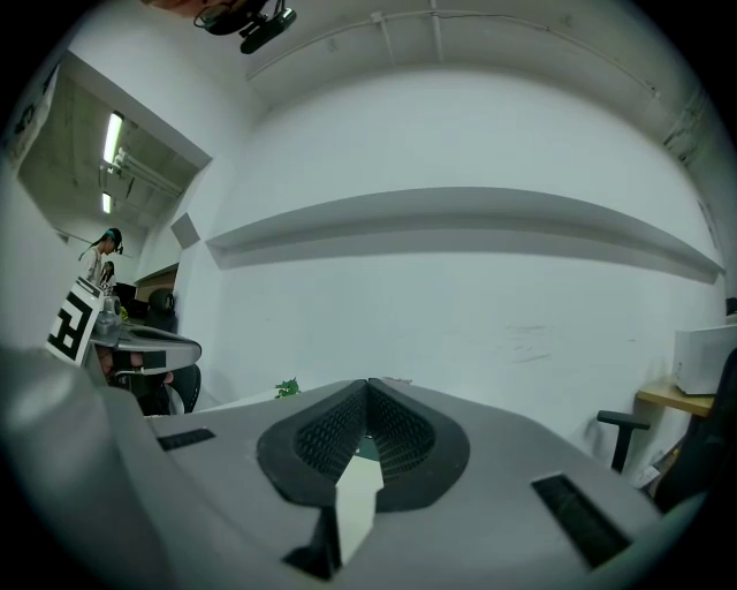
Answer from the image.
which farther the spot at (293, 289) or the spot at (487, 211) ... spot at (293, 289)
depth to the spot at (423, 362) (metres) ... 0.545
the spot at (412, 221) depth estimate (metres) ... 0.652
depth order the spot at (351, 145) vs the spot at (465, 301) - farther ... spot at (351, 145)
